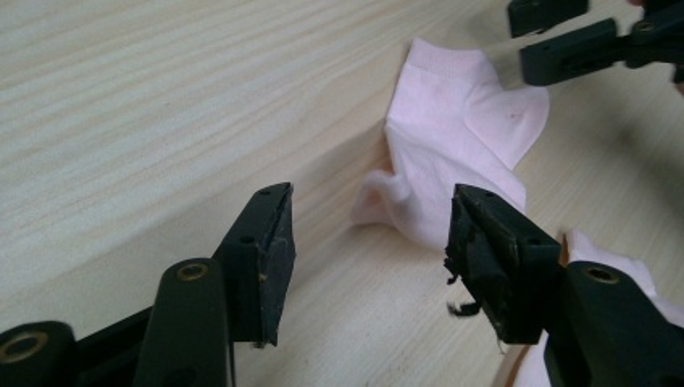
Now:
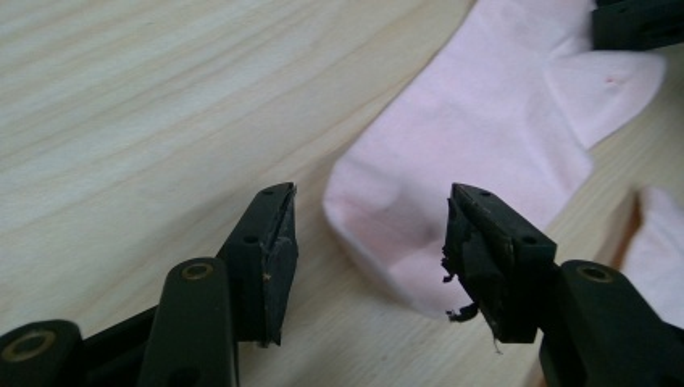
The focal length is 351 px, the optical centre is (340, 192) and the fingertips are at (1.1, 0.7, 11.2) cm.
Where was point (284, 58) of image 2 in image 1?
[277, 131]
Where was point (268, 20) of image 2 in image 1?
[264, 100]
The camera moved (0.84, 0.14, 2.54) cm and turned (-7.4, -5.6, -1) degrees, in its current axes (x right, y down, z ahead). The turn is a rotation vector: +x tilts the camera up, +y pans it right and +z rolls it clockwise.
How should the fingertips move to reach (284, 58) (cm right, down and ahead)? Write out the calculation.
In image 1: (277, 131)
Lens distortion: small
Corrected for the turn = (277, 131) rotated by (7.4, 5.6, 1) degrees = (312, 83)
Disparity in x = 312 − 284 = 28 px
Pixels from centre = 312 − 340 = -28 px
Depth = (focal length × move right − pixels from centre × move ahead) / disparity = (351 × 0.84 − (-28) × 2.54) / 28 = (294.84 − (-71.12)) / 28 = 365.96 / 28 = 13.1 cm
Right of the camera = (x − centre x) × depth / focal length = (284 − 340) × 13.1 / 351 = -2.1 cm
Down from the camera = (y − centre y) × depth / focal length = (58 − 192) × 13.1 / 351 = -5.0 cm
From the fingertips = (right, down, depth) − fingertips = (-2.1, -5.0, 13.1) − (1.1, 0.7, 11.2) = (-3.2, -5.7, 1.9) cm
Would closing now pinch that exact spot? no
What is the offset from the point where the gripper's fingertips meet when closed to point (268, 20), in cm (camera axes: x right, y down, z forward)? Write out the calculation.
In image 1: (264, 100)
Lens distortion: small
Corrected for the turn = (264, 100) rotated by (7.4, 5.6, 1) degrees = (299, 50)
Disparity in x = 299 − 268 = 31 px
Pixels from centre = 299 − 340 = -41 px
Depth = (focal length × move right − pixels from centre × move ahead) / disparity = (351 × 0.84 − (-41) × 2.54) / 31 = (294.84 − (-104.14)) / 31 = 398.98 / 31 = 12.9 cm
Right of the camera = (x − centre x) × depth / focal length = (268 − 340) × 12.9 / 351 = -2.6 cm
Down from the camera = (y − centre y) × depth / focal length = (20 − 192) × 12.9 / 351 = -6.3 cm
From the fingertips = (right, down, depth) − fingertips = (-2.6, -6.3, 12.9) − (1.1, 0.7, 11.2) = (-3.7, -7.0, 1.7) cm
Would closing now pinch that exact spot? no
